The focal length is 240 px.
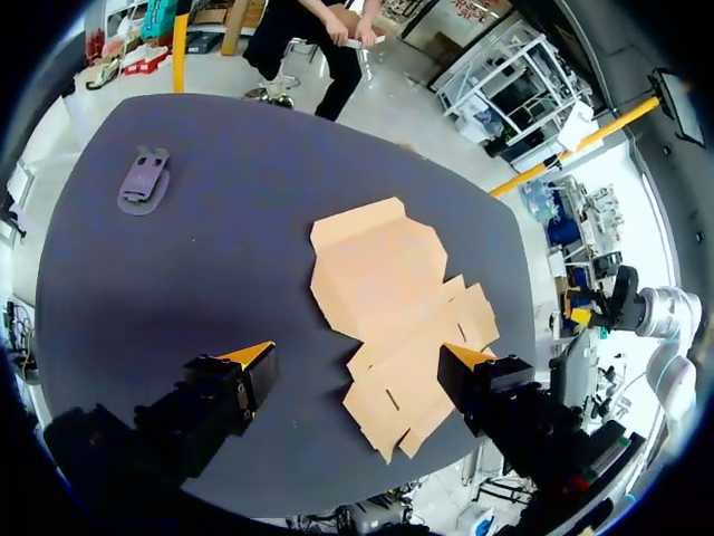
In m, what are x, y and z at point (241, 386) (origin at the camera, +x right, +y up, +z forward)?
(-0.043, -0.046, 0.070)

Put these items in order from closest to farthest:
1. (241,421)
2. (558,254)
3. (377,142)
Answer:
1. (241,421)
2. (377,142)
3. (558,254)

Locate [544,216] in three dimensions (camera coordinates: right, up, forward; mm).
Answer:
(2980, 731, 2859)

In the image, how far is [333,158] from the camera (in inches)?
14.85

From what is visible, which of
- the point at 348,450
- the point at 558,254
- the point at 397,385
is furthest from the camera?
the point at 558,254

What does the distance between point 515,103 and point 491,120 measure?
18.55 inches

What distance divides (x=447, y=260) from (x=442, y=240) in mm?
42

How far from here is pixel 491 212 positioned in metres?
0.600

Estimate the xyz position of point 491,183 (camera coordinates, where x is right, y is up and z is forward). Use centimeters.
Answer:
(160.9, 94.7, 242.8)

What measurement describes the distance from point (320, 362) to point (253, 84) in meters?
1.840

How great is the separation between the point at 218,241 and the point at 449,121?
305.1cm

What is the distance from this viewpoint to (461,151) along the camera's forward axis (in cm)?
227.5

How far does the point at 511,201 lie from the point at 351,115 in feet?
7.808

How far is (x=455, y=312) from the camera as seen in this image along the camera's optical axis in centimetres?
40.8

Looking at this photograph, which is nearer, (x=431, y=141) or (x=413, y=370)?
(x=413, y=370)

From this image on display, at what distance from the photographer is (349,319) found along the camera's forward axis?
30.7cm

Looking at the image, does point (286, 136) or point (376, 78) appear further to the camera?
point (376, 78)

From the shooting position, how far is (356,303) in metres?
0.319

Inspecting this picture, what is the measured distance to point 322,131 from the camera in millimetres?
386

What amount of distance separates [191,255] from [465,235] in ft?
1.704

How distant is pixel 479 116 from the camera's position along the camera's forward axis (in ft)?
7.777

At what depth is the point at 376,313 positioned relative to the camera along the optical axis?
329 millimetres

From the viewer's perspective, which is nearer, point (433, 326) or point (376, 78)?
point (433, 326)
